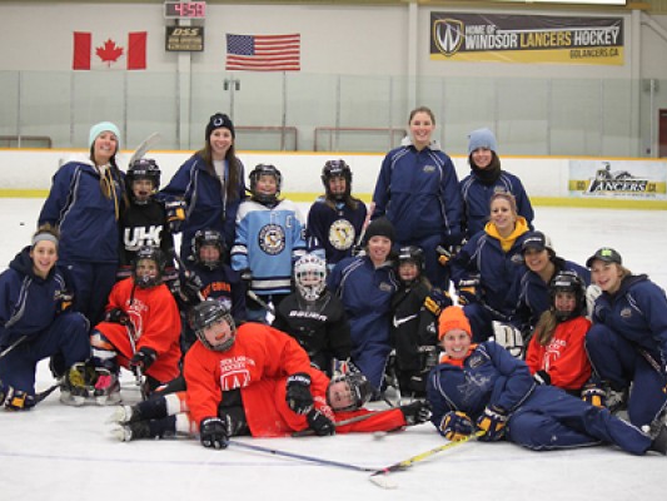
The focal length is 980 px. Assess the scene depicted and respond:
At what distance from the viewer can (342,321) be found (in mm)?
4626

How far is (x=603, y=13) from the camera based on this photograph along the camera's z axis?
2028cm

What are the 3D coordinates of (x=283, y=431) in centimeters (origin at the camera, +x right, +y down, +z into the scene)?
(-21, 74, 402)

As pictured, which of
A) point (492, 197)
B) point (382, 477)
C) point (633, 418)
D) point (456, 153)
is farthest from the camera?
point (456, 153)

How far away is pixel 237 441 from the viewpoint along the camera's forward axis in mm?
3843

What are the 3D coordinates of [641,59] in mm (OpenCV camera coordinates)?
(6391, -3962, 20382)

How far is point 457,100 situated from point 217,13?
5.31m

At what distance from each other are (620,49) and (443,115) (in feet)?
14.4

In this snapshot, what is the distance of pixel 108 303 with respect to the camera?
192 inches

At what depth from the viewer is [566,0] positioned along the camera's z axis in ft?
66.0

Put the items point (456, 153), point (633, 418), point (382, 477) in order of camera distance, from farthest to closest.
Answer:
point (456, 153) → point (633, 418) → point (382, 477)

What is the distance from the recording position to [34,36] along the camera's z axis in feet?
65.6

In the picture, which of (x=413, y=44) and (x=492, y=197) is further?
(x=413, y=44)

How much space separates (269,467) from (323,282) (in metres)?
1.33

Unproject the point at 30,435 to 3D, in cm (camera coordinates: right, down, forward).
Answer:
(-121, 74, 392)

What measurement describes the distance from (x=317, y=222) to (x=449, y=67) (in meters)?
15.4

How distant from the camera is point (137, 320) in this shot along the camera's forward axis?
15.3 feet

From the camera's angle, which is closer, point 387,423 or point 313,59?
point 387,423

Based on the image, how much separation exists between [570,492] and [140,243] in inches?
104

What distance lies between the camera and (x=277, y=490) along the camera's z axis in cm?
323

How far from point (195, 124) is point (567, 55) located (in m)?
7.73

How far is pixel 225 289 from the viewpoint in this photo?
505cm

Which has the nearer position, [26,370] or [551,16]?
[26,370]
